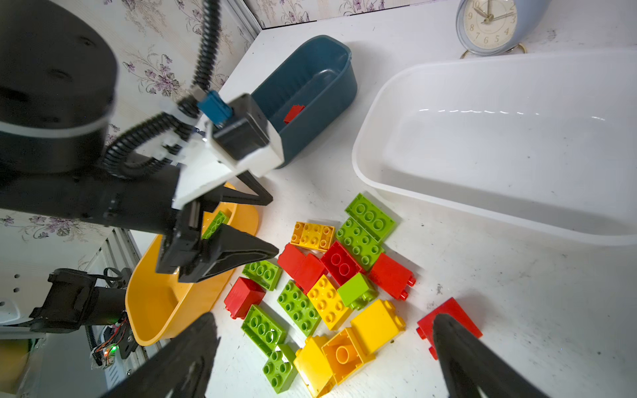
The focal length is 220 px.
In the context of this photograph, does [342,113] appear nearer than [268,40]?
Yes

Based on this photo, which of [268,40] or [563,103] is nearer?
[563,103]

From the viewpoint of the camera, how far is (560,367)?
171mm

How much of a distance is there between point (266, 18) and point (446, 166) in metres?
0.76

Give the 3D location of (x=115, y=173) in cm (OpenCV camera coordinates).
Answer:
(-14.2, -1.5, 15.3)

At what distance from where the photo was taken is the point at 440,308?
195mm

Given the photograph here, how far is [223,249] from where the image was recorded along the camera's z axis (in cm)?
18.0

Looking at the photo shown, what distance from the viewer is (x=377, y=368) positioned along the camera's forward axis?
0.23 meters

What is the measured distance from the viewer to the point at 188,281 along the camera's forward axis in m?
0.20

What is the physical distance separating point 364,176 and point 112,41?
28.72 inches

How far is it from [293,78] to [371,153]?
0.899 feet

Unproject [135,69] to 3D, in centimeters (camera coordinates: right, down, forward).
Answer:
(-50.2, -32.1, 59.9)

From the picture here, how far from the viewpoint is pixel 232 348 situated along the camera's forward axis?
31.7 centimetres

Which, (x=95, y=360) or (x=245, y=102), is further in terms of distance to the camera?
(x=95, y=360)

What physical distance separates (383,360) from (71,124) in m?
0.29

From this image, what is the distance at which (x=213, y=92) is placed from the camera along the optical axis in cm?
14.0

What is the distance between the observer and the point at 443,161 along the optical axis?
0.907 feet

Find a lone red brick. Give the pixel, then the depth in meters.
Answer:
(458, 310), 0.189 meters
